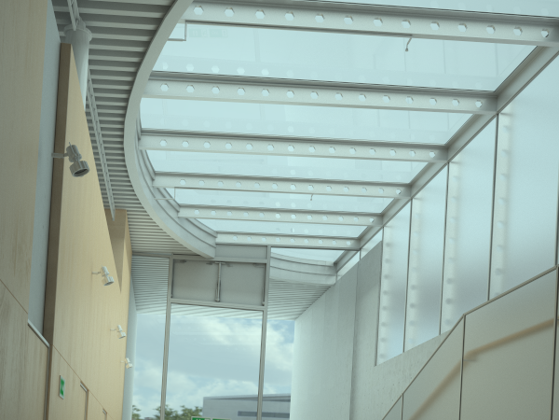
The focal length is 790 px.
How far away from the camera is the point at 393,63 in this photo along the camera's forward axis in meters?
10.1

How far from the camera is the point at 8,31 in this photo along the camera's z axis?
383 centimetres

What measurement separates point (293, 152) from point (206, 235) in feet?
15.9

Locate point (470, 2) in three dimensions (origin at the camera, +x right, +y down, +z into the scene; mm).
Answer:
(1898, -1944, 8915)

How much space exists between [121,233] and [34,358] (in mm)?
8935

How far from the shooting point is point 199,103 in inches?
435

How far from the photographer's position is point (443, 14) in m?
9.09

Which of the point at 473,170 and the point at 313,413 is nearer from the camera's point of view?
the point at 473,170

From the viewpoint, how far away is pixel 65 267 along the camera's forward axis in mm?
5940

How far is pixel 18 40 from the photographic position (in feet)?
13.3

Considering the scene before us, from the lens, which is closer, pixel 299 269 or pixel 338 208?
pixel 338 208

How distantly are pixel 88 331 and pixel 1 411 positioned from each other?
4281 millimetres

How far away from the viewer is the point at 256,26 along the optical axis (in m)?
8.78

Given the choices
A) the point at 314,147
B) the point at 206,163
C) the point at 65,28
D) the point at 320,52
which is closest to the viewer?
the point at 65,28

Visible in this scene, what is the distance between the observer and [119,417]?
47.4ft

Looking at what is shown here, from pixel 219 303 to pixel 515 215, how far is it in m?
8.01

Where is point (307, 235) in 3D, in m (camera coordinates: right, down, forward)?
(0.59, 0.54, 17.17)

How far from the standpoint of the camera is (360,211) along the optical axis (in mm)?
15583

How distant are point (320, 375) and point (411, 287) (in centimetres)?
387

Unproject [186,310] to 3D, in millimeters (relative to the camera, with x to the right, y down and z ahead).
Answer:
(-1894, 1973, 16367)

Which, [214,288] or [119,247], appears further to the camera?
[214,288]

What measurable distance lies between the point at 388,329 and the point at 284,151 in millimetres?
4102

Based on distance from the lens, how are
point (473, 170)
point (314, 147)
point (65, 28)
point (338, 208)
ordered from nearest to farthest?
1. point (65, 28)
2. point (473, 170)
3. point (314, 147)
4. point (338, 208)
